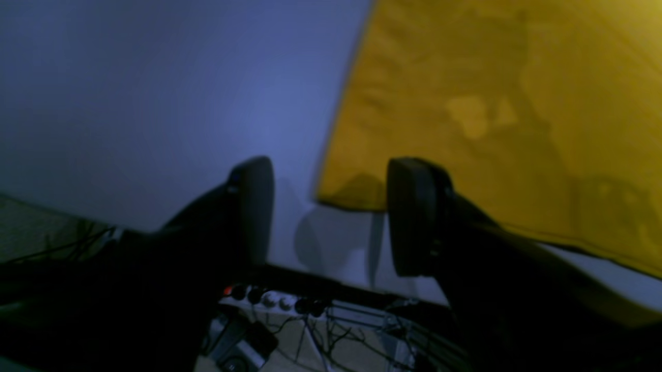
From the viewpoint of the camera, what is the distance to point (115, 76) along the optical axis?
0.120 metres

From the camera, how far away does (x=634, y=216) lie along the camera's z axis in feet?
0.522

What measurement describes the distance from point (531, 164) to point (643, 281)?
9.3 cm

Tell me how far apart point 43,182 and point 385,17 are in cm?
17.0

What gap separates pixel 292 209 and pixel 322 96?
5.5 centimetres

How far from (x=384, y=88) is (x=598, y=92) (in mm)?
140

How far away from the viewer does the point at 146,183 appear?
0.113 meters

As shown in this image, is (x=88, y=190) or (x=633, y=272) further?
(x=633, y=272)

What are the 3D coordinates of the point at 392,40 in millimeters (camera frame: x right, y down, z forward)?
(29, -77, 146)

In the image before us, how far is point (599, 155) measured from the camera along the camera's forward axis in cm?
16.1

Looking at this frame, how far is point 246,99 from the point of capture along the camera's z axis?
0.127m

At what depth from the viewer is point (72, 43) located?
119mm

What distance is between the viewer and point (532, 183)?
0.485ft

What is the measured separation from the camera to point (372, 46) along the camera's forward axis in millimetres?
143

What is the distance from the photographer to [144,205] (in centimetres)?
11.1

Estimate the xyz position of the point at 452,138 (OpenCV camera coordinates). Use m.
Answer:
(0.059, -0.026, 0.143)

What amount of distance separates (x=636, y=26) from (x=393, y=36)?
0.608ft

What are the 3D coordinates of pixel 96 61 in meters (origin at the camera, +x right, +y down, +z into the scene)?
(-0.103, -0.055, 0.120)

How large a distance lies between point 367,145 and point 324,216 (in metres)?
0.039
